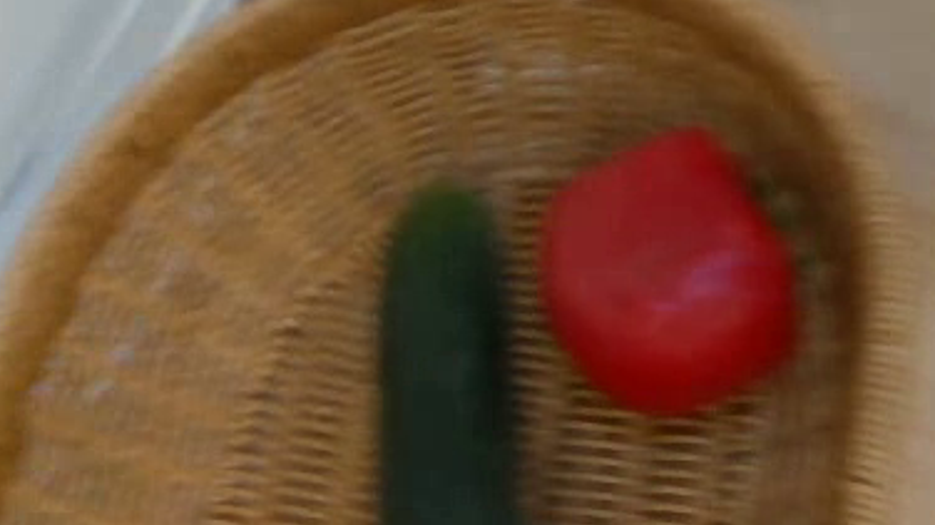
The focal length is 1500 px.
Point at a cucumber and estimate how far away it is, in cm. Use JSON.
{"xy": [443, 414], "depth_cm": 40.9}
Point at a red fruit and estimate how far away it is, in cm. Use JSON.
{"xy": [667, 269], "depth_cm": 38.2}
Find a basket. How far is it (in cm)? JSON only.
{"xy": [142, 212], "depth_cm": 45.7}
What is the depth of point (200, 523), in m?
0.46
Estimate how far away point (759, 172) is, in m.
0.41
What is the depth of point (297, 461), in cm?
45.8
